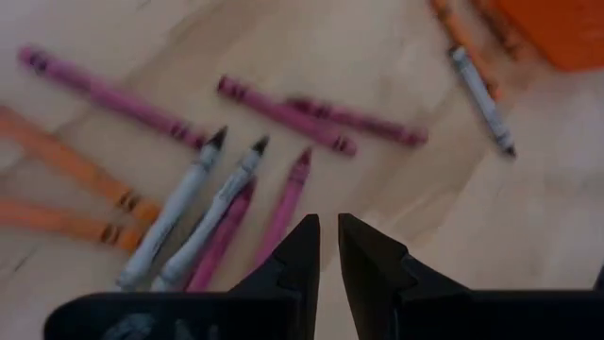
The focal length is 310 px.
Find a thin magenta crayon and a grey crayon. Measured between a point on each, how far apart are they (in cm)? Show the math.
Thin magenta crayon: pixel (410, 136), depth: about 19.4 cm
Grey crayon: pixel (462, 60), depth: about 20.9 cm
Gap across the image: about 6.9 cm
Depth gap = 20.9 - 19.4 = 1.5 cm
Distance = sqrt(gap across the image^2 + depth gap^2) = sqrt(6.9^2 + 1.5^2) = 7.1 cm
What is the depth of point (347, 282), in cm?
9.1
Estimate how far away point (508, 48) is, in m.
0.230
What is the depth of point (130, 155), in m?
0.139
